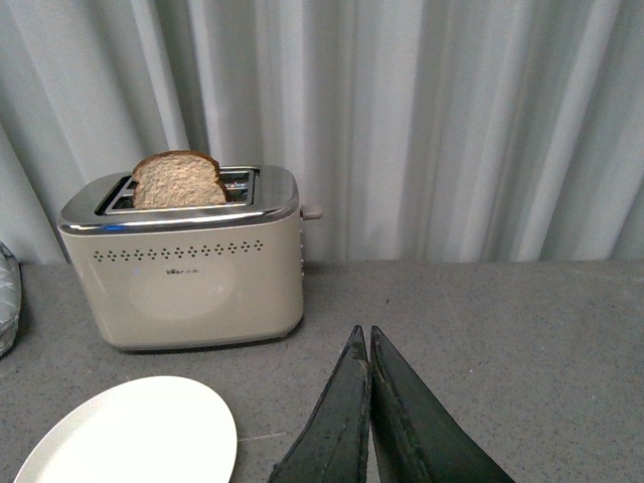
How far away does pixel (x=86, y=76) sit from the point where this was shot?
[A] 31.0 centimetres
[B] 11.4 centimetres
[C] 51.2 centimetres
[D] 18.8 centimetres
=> C
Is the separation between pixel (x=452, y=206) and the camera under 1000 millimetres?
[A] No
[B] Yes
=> B
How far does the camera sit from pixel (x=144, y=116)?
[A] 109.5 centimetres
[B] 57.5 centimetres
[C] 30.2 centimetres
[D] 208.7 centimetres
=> B
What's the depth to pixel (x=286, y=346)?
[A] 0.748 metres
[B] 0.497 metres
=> B
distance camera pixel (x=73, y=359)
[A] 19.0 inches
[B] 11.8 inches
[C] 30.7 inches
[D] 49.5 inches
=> A
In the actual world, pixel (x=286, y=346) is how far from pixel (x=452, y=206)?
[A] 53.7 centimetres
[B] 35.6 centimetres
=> B
